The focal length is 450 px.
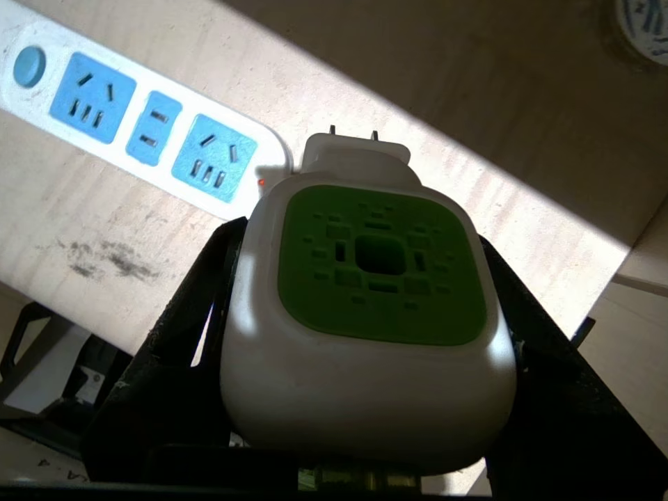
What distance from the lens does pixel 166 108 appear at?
21.3 centimetres

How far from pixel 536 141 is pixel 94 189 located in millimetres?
246

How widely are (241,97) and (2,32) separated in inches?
4.65

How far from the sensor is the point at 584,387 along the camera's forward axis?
8.0 cm

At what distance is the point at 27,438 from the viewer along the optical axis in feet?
1.396

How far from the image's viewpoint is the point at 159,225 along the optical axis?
24.7 centimetres

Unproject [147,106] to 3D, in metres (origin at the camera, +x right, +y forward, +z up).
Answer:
(-0.090, 0.212, 0.070)

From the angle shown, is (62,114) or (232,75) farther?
(232,75)

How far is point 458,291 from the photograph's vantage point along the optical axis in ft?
0.272

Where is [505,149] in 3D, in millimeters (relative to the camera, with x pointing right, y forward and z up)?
(93, 249, 55)

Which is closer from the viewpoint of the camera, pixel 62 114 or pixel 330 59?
pixel 62 114

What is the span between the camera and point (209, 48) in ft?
0.783

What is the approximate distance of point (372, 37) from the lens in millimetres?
241

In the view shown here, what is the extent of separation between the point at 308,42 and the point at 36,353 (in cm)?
79.4

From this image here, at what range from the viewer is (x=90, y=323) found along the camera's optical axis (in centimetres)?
25.6

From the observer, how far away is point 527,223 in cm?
25.4

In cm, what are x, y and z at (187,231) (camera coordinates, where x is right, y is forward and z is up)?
(-8.2, 24.8, 1.1)

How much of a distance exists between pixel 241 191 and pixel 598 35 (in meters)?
0.206

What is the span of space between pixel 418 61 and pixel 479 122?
0.046 metres

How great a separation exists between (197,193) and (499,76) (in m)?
0.171
